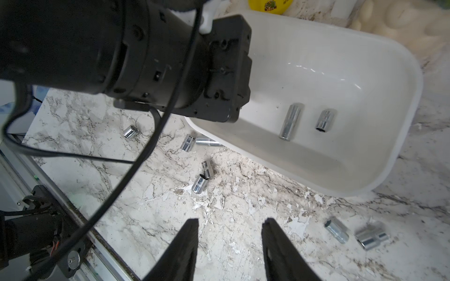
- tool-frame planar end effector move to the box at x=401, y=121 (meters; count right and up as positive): (0.166, 0.035)
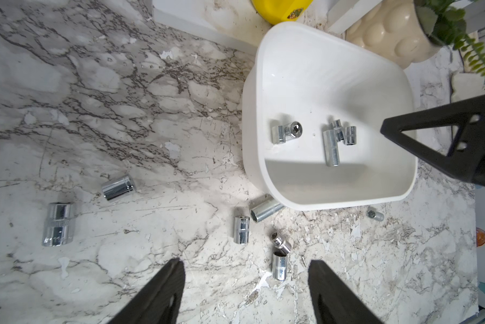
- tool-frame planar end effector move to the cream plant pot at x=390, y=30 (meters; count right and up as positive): (0.176, 0.125)
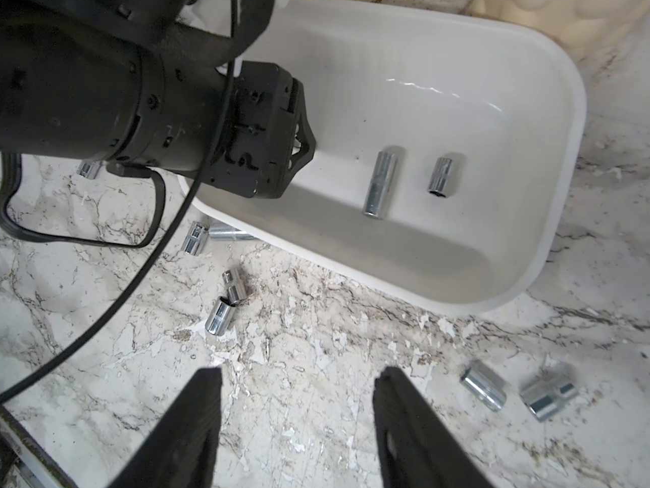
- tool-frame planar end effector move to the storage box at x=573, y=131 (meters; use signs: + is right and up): (0.150, 0.036)
